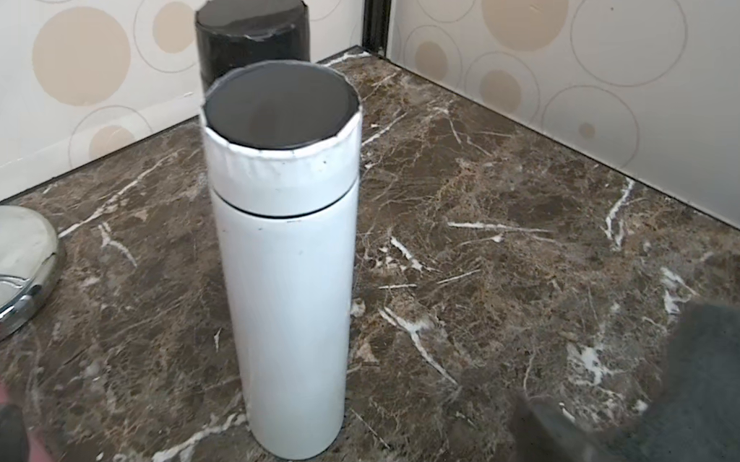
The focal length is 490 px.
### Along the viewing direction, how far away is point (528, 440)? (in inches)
4.0

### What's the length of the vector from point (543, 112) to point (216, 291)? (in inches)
18.0

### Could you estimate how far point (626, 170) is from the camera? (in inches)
24.0

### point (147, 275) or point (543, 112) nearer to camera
point (147, 275)

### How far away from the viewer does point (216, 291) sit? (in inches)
15.4

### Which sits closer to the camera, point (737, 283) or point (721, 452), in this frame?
point (721, 452)

